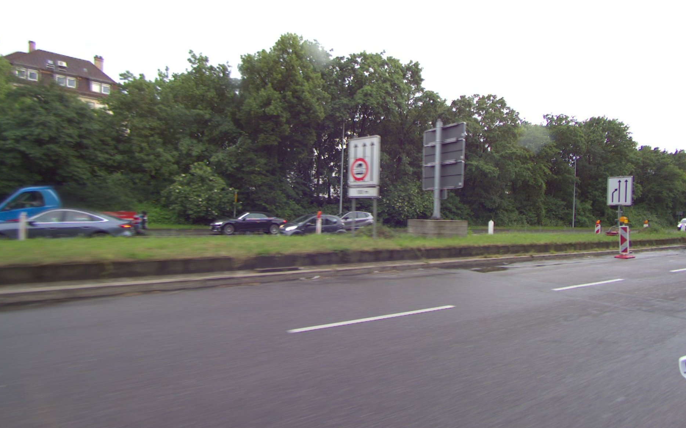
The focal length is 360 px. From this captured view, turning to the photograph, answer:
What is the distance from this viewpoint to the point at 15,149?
22.3m

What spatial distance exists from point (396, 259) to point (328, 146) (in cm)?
3328

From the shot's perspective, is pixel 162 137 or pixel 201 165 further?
pixel 162 137

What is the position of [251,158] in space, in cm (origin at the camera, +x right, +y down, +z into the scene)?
(-731, -429, 2905)

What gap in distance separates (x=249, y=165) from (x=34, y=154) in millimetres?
13101

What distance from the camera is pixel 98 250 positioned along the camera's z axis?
26.3ft

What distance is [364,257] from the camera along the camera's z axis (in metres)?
10.2

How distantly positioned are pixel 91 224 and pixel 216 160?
15.9m

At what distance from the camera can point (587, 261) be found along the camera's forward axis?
12.6 metres

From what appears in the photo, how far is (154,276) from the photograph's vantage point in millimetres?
7484

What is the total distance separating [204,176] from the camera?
1082 inches

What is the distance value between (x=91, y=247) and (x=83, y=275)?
228 centimetres

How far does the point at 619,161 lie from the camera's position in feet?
196

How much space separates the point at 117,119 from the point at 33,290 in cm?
2699

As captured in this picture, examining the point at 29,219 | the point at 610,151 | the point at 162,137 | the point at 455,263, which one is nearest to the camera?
the point at 455,263

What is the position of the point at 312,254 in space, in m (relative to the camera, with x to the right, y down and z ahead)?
(-0.79, 1.01, 9.41)

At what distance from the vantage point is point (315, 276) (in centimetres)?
868

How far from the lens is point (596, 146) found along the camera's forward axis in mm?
50123

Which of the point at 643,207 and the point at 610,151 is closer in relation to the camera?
the point at 610,151

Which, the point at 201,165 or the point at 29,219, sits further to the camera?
the point at 201,165

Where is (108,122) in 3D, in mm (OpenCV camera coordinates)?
(-18462, -6932, 28678)

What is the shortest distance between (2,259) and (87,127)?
2233 centimetres

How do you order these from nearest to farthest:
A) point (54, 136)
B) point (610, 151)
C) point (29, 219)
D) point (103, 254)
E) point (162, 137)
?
point (103, 254) < point (29, 219) < point (54, 136) < point (162, 137) < point (610, 151)
